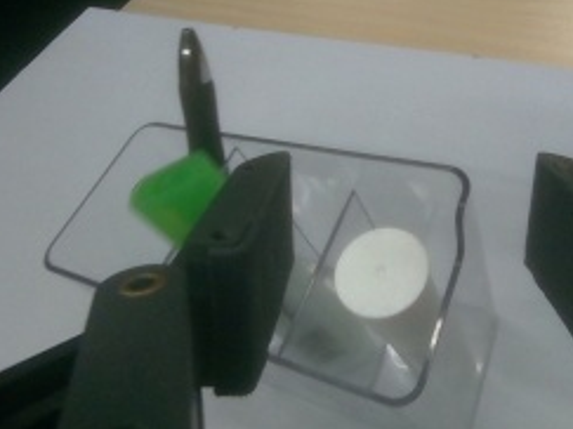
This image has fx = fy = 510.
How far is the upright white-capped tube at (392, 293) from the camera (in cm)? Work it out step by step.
Actual span ≈ 2.4 cm
Edges: (367, 322), (427, 256)
Span in pixels = √((427 - 367)² + (322 - 256)²) = 89 px
Distance from the camera = focal length × actual span / span in pixels = 510 × 2.4 / 89 = 13.8 cm
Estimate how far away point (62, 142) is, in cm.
37.2
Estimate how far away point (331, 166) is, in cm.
16.4
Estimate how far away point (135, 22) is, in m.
0.450
